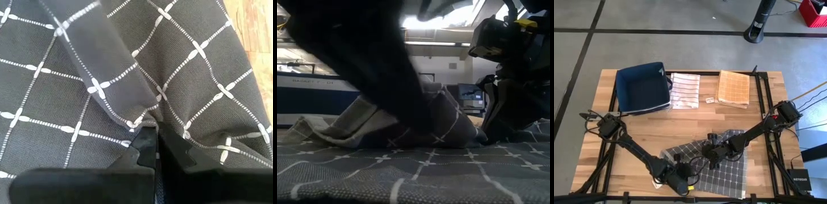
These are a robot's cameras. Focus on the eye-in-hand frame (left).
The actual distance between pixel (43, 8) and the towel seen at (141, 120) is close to 9.2 centimetres.
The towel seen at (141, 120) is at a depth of 10.0 centimetres.
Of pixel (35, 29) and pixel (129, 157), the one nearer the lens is pixel (129, 157).
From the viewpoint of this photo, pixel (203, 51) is 11.2 centimetres away.
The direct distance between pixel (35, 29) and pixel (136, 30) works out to 6.2 centimetres.
